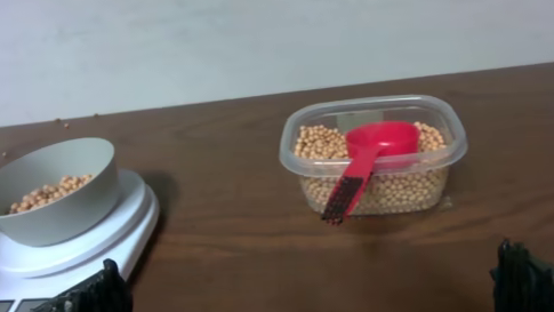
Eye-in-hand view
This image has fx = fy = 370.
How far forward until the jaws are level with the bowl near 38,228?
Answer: around 17.0 cm
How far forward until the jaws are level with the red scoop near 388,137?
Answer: around 24.0 cm
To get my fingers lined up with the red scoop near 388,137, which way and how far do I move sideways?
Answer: right by 7.8 cm
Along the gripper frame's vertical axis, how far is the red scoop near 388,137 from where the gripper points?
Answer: down by 5.0 cm
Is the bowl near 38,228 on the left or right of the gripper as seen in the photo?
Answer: left
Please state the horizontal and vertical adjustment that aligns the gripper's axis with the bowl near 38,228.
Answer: left by 21.0 cm, down by 10.0 cm
